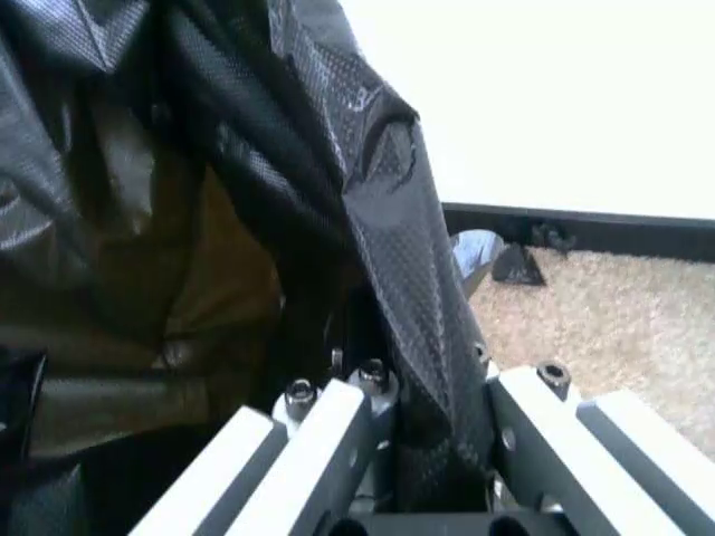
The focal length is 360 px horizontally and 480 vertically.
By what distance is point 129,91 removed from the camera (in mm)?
134

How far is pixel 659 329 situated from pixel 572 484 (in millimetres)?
468

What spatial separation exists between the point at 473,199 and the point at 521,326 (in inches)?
5.60

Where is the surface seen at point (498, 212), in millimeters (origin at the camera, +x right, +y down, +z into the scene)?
(198, -61, 494)

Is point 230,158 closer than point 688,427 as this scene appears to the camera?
Yes

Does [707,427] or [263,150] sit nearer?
[263,150]

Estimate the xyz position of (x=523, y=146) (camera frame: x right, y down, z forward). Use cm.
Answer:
(20.3, -11.2, 43.0)

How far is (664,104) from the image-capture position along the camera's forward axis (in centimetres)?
35.6

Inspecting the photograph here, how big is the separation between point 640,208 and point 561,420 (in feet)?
1.54

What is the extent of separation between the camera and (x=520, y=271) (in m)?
0.49

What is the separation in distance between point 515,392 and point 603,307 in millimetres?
450

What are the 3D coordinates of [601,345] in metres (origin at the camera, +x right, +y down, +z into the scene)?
(0.291, 0.065, 0.421)

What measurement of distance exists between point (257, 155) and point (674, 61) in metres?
0.41

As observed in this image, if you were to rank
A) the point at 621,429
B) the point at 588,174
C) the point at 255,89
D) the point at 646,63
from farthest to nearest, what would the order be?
1. the point at 588,174
2. the point at 646,63
3. the point at 255,89
4. the point at 621,429

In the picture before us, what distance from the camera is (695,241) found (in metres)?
0.42

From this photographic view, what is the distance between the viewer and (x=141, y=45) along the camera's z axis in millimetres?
129

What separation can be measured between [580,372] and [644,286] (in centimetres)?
12.3

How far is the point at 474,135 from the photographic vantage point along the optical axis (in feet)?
1.45

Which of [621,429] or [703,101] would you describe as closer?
[621,429]

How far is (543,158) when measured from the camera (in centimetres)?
43.0

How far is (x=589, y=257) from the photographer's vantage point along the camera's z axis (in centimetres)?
47.6

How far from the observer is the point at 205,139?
14.5cm

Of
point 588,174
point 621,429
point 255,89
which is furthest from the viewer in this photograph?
point 588,174
